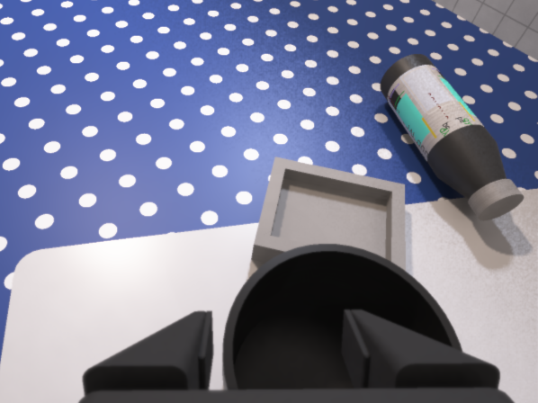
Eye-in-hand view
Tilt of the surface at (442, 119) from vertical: 52°
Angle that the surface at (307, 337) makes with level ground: 0°
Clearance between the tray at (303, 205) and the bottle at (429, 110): 3.3 centimeters
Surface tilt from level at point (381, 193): 88°
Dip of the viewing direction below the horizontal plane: 54°
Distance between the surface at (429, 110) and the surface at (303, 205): 12.2 centimeters
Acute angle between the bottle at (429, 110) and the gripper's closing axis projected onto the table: 76°
